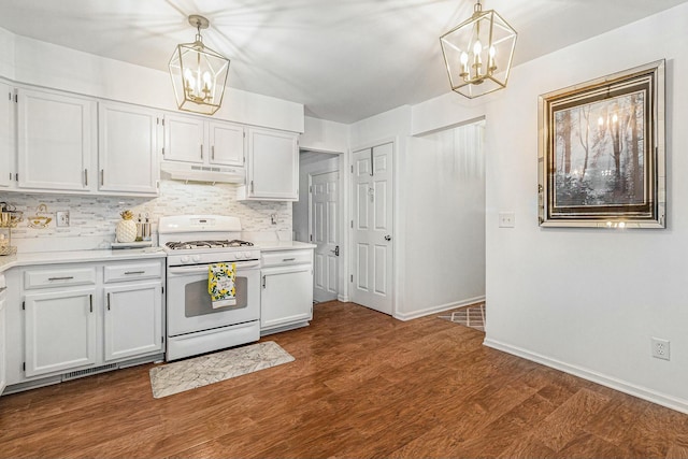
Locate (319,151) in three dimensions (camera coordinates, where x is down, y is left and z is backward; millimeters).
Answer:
(-1044, 322, -4559)

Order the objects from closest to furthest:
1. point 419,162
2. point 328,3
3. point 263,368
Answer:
point 328,3
point 263,368
point 419,162

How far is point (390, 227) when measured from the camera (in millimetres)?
4156

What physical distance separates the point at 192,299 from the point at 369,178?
2549 mm

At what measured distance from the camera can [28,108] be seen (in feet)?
8.45

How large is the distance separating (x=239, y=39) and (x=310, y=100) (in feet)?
4.33

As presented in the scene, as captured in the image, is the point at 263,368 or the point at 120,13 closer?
the point at 120,13

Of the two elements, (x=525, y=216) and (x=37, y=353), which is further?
(x=525, y=216)

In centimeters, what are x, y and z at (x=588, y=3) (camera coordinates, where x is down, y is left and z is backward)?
(-138, -150, -210)

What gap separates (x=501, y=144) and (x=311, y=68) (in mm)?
1822

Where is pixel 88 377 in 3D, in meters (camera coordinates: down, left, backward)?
(1.12, 1.93, -2.59)

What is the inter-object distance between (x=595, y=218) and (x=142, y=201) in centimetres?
386

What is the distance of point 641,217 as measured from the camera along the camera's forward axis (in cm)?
227

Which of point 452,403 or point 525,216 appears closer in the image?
point 452,403

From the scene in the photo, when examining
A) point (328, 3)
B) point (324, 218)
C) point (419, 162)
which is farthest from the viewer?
point (324, 218)

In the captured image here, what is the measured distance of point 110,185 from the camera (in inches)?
114

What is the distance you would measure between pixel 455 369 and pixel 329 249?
274 cm

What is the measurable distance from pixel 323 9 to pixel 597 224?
2.40m

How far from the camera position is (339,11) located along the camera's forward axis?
2.19m

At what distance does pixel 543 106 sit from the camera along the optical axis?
276 centimetres

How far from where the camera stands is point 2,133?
248cm

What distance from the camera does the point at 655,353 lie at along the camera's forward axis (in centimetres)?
225

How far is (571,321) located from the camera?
8.70 feet
